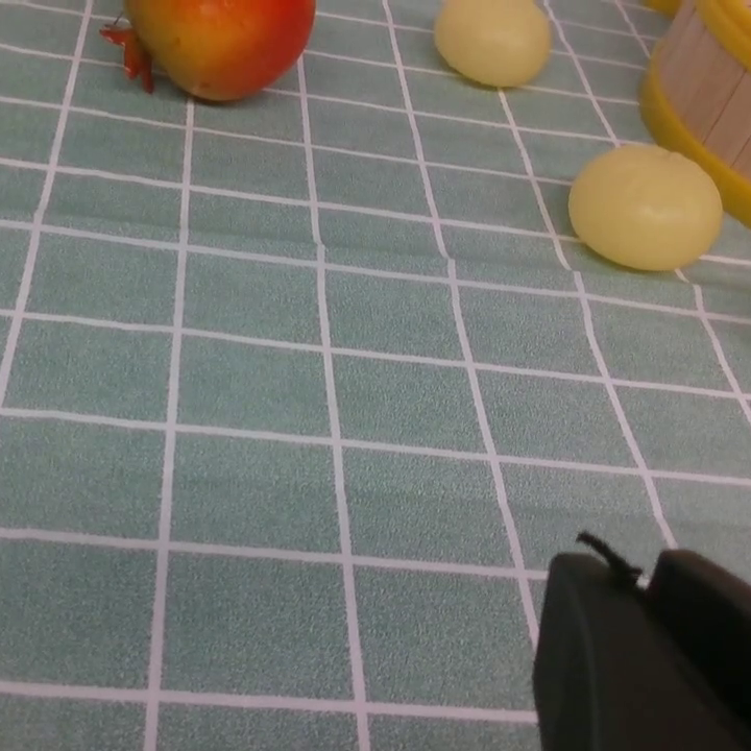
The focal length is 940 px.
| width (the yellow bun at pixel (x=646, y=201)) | 0.053 m |
